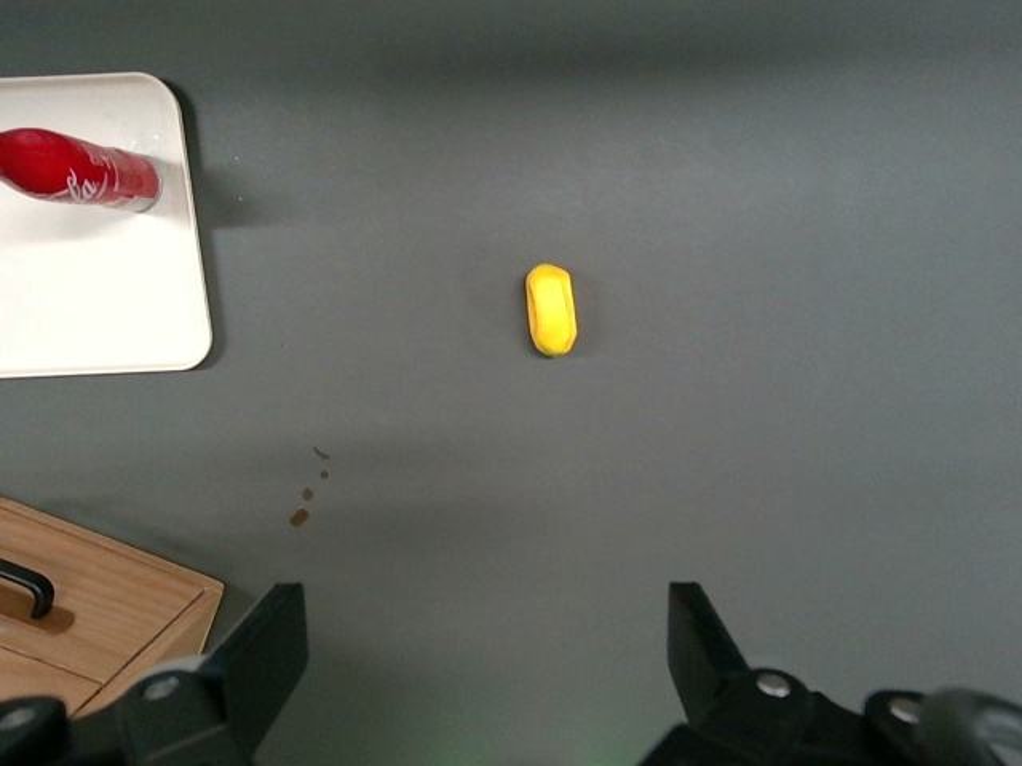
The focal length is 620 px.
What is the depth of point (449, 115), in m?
0.55
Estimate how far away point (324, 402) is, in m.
0.60
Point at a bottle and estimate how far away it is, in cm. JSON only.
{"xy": [51, 166], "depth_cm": 44.1}
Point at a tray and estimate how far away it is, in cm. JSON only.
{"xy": [101, 286], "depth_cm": 57.7}
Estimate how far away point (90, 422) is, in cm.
60.3
